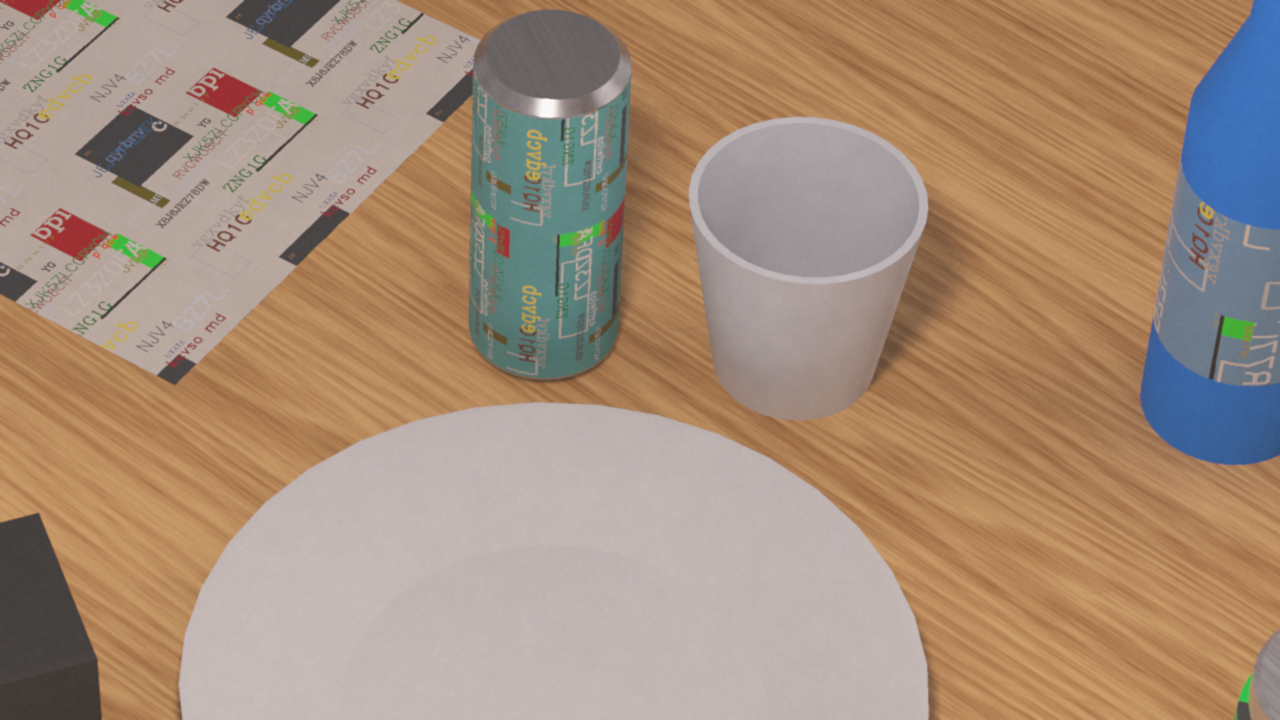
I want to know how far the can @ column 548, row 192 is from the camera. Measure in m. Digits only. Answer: 1.51
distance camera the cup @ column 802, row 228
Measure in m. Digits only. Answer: 1.58
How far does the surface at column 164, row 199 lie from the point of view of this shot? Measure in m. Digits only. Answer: 1.63
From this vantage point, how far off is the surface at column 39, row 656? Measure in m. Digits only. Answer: 1.42
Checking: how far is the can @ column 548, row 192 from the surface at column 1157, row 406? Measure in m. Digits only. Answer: 0.23
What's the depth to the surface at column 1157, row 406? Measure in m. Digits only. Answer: 1.56
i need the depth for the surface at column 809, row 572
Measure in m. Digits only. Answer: 1.50
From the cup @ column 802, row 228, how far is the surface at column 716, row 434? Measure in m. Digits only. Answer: 0.09
